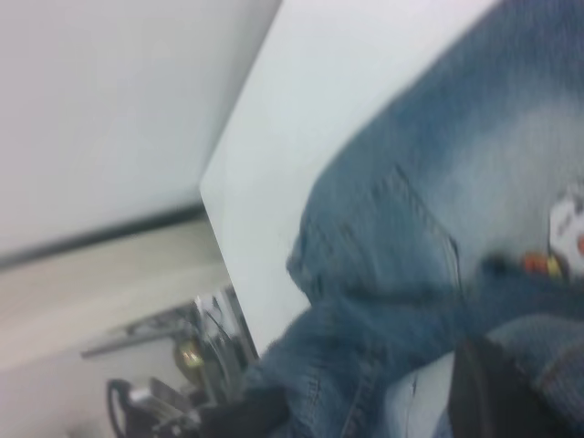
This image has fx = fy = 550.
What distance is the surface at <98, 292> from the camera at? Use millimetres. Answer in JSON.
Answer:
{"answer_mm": 938}
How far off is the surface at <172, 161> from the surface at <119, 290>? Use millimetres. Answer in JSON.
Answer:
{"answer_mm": 289}
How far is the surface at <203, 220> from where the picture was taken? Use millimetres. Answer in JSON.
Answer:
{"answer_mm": 1034}
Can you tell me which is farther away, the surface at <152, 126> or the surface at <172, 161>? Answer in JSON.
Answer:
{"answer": "surface at <172, 161>"}
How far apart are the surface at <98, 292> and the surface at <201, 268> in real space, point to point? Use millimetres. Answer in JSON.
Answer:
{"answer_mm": 179}
